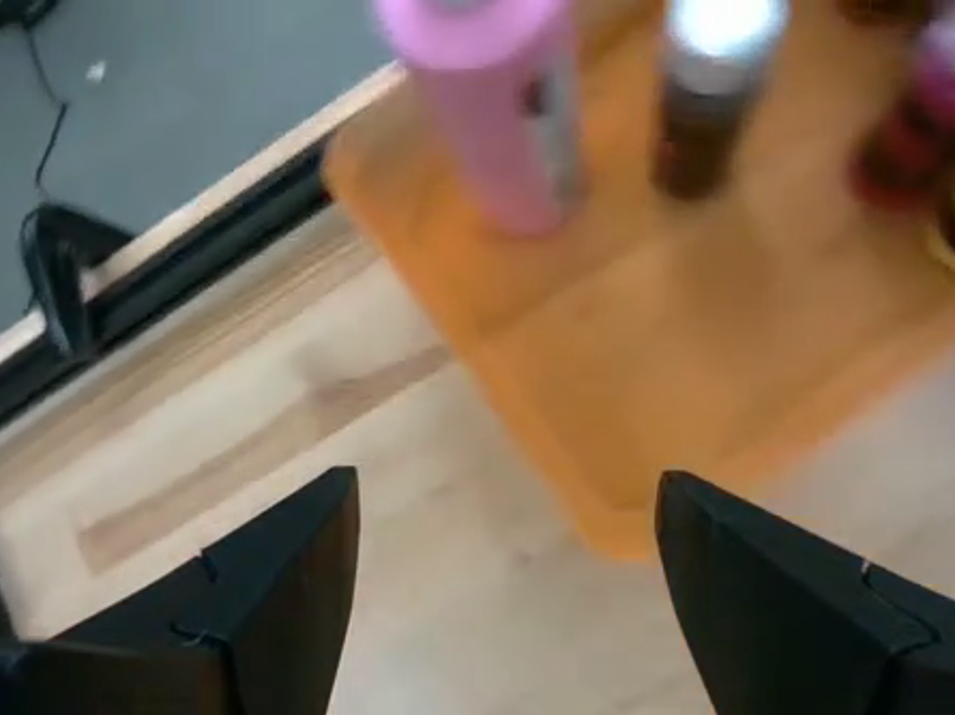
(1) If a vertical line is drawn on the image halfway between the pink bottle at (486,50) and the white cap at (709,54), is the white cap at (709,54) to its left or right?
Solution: right
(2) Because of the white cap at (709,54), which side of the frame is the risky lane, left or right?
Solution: right
